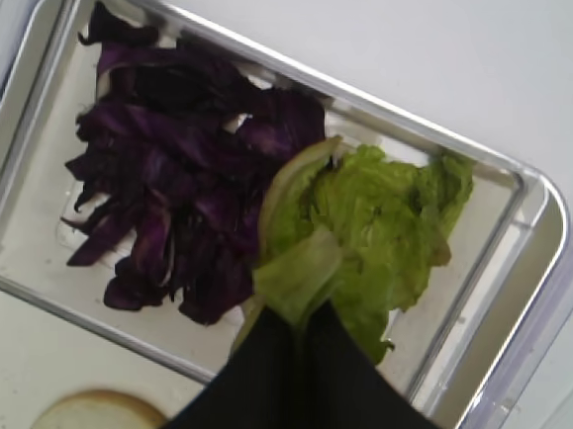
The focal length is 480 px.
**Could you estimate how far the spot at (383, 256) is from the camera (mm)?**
About 211 mm.

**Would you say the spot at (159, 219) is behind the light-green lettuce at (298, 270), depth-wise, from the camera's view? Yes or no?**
yes

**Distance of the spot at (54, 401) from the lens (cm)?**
27.3 cm from the camera.

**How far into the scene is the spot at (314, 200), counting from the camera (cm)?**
It's 20.7 cm away.

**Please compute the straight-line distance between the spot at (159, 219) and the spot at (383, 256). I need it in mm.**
Looks like 103 mm.

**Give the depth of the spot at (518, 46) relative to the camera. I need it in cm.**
21.7 cm or so.

